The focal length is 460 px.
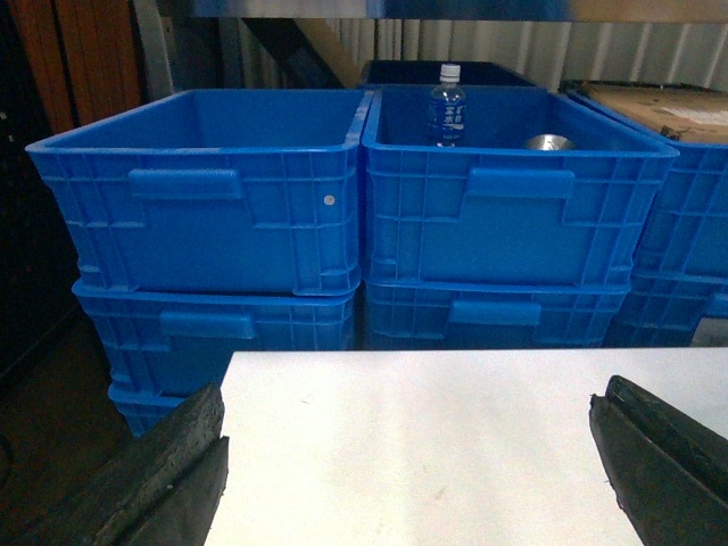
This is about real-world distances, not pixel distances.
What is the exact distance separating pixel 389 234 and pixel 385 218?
0.063 feet

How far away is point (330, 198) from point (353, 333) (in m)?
0.19

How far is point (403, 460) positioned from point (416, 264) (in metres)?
0.22

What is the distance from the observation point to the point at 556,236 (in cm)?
49.5

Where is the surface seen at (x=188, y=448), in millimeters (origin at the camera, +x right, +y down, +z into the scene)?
(-35, 31, 87)

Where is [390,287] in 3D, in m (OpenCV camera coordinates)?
(0.020, 0.003, 0.529)

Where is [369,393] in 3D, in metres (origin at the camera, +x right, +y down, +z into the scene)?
(-0.004, 0.106, 0.451)

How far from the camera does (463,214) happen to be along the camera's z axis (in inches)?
19.04

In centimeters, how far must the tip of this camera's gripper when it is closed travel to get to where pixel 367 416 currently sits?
34.0

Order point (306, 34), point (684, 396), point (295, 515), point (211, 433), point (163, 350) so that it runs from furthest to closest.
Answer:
point (306, 34), point (163, 350), point (684, 396), point (295, 515), point (211, 433)

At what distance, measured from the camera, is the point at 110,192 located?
44.4 centimetres

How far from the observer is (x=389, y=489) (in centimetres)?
36.0

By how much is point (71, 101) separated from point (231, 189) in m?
0.66

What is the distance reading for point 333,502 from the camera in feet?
1.15

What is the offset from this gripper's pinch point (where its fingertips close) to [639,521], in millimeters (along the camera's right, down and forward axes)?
(42, 22, -13)

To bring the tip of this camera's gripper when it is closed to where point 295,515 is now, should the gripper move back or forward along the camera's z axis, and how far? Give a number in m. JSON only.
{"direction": "forward", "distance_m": 0.240}

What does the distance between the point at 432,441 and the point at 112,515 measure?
14.16 inches

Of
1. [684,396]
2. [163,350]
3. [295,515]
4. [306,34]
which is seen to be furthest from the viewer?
[306,34]

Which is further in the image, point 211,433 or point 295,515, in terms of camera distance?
point 295,515

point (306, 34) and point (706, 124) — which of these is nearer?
point (706, 124)

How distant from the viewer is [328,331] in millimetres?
515

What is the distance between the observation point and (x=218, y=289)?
501 millimetres

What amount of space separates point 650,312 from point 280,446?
1.579 feet

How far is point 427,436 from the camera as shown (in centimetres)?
40.7

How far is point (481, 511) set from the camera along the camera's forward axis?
344mm

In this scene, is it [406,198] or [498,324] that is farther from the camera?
[498,324]

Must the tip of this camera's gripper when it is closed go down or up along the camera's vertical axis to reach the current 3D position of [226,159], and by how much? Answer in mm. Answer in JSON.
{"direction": "up", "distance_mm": 136}
